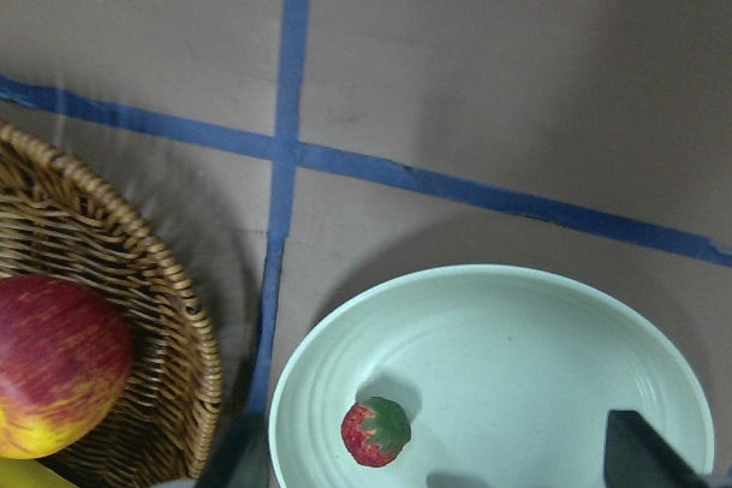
Measure the sideways offset of the strawberry at [375, 426] from the jaws. Answer in centimetres. Just the number. Use signs: + is right.
Answer:
-2.1
Estimate how much forward motion is left before the fingertips draw even with the strawberry at [375, 426]. Answer in centimetres. Just the number.
Answer:
8.3
How big is the sideways gap from the hand to the plate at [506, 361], and which way, in centimetres? Just the number. Positive means right.
Answer:
3.6
how far ahead of the gripper tips is the plate along its axis
Answer in centimetres. Just the number.
Answer:
8.9
Up or down in my own frame, to aim at the strawberry at [375, 426]?
Answer:
down
